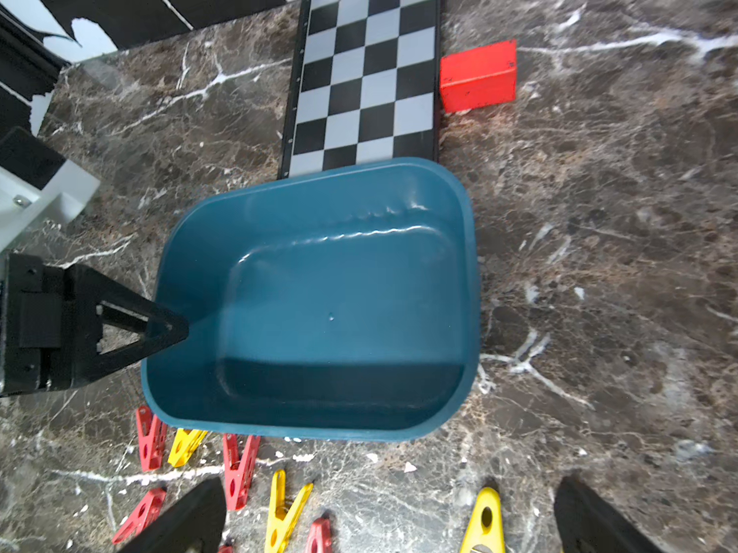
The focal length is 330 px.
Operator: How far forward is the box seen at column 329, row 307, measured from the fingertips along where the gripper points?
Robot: roughly 18.8 cm
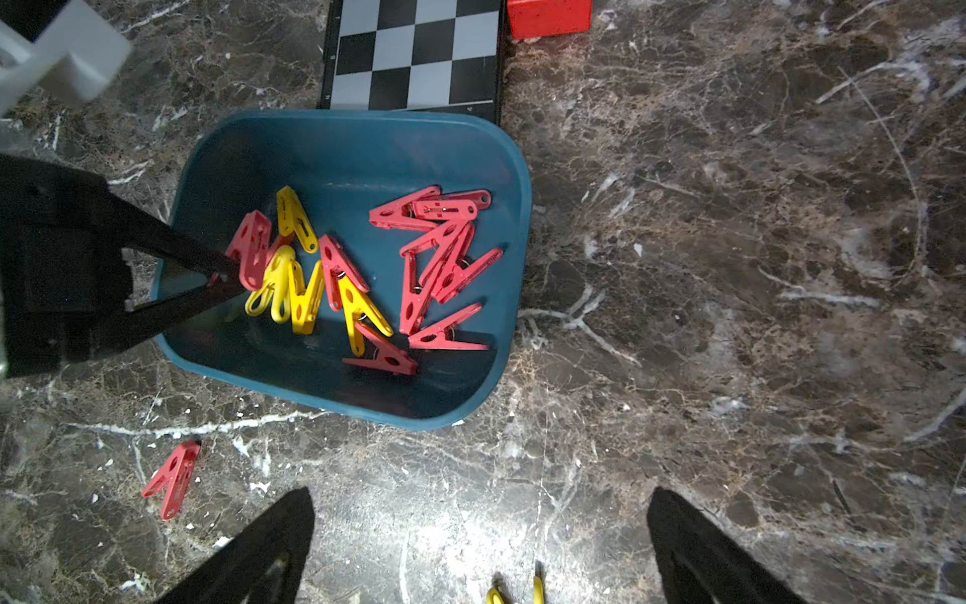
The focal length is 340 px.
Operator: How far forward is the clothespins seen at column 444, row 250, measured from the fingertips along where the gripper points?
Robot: roughly 17.2 cm
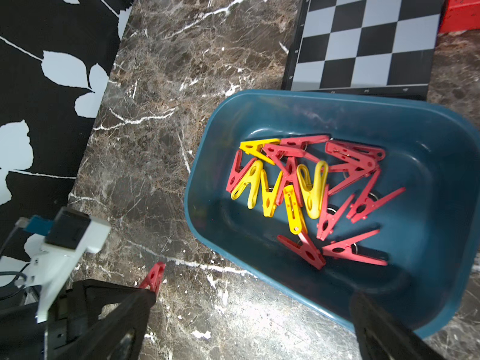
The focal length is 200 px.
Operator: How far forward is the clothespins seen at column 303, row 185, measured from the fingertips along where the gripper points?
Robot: roughly 14.5 cm
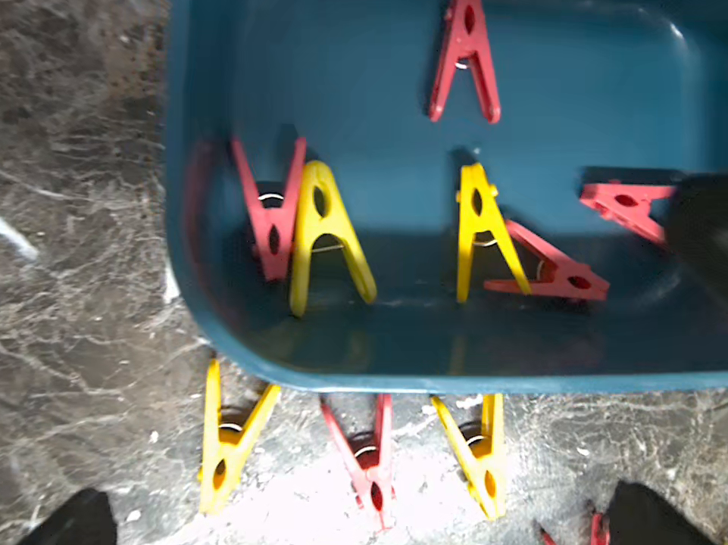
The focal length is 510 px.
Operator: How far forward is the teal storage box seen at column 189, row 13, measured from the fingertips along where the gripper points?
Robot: roughly 9.7 cm
